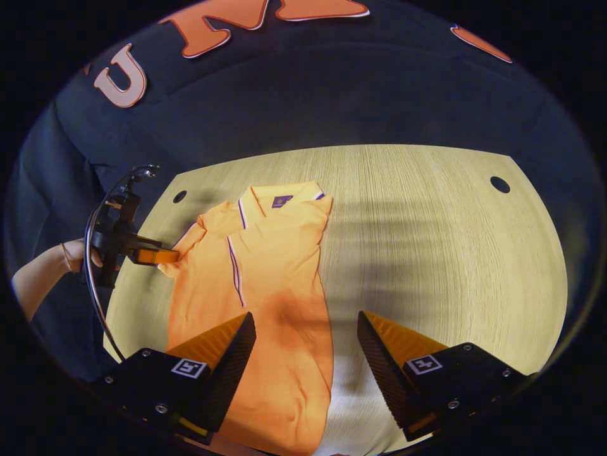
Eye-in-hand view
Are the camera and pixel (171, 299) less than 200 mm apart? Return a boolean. False
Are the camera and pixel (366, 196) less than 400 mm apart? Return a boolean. True
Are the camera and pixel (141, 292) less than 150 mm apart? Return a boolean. False
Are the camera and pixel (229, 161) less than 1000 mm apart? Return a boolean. True
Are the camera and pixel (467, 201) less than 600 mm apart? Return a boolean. True
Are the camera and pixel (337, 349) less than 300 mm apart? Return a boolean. True
